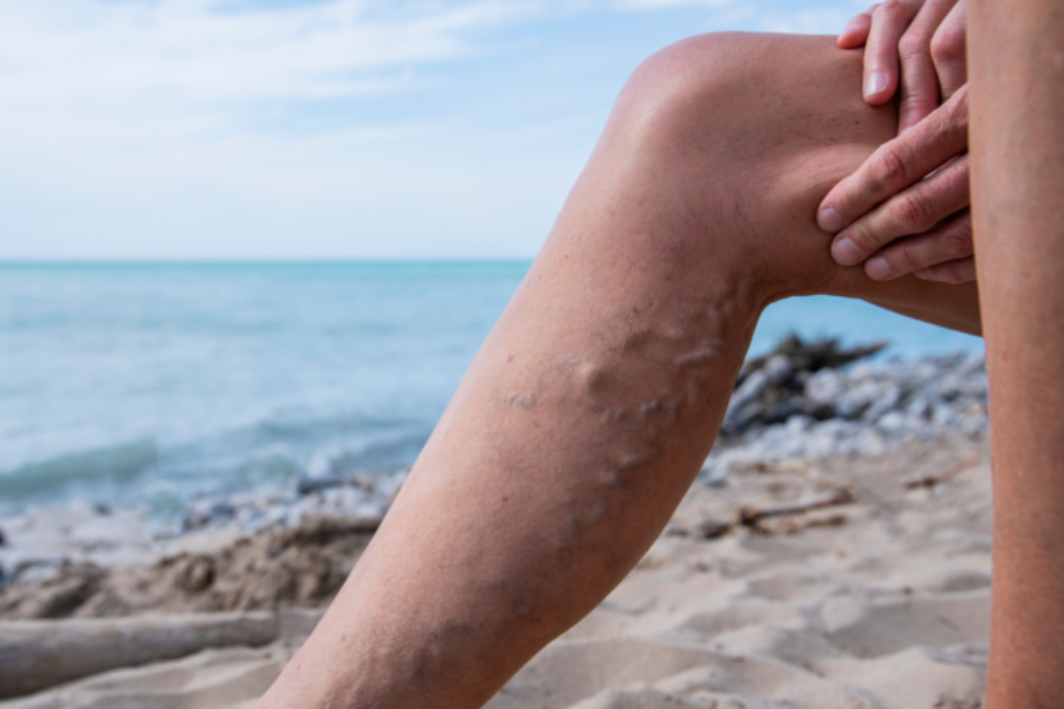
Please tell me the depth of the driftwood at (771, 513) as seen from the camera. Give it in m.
Roughly 1.72 meters.
